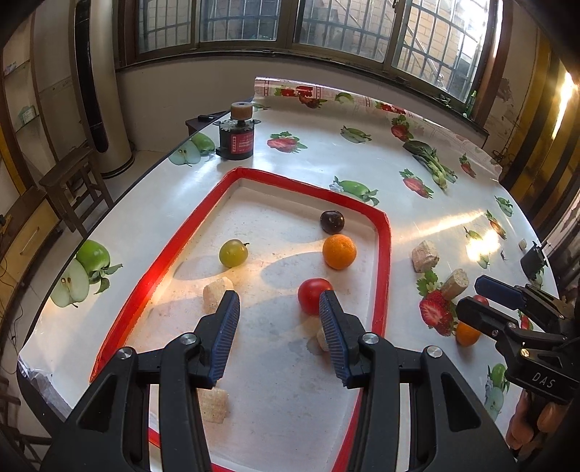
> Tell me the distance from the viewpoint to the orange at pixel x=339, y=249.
~21.0cm
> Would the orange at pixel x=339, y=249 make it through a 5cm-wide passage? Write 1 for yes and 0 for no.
1
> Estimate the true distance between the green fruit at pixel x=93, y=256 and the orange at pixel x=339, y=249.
~26.8cm
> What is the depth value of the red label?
~32.5cm
